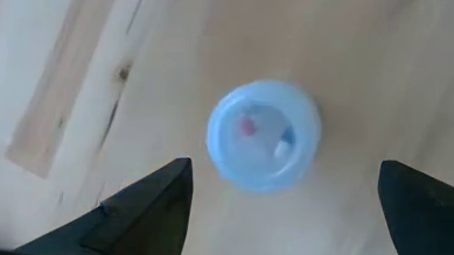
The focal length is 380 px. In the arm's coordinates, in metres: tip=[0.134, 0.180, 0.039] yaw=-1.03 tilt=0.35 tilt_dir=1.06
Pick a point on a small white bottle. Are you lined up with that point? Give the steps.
Small white bottle: at (265, 133)
Spot straight below the gripper: (305, 152)
Offset right in the picture ≈ -0.017 m
Offset up in the picture ≈ 0.008 m
Picture right, in the arm's axes = (cos(yaw), sin(yaw)) = (cos(-1.03), sin(-1.03)) = (0.515, -0.857)
Picture up, in the arm's axes = (-sin(yaw), cos(yaw)) = (0.857, 0.515)
Move = offset right × picture right + offset up × picture up = -0.017 × (0.515, -0.857) + 0.008 × (0.857, 0.515) = (-0.002, 0.019) m
Goal = tip + move = (0.134, 0.180) + (-0.002, 0.019) = (0.132, 0.199) m
Length of the move = √((-0.002)² + 0.019²) = 0.019 m
Lined up (within 0.02 m)? 0.019 < 0.02, so yes
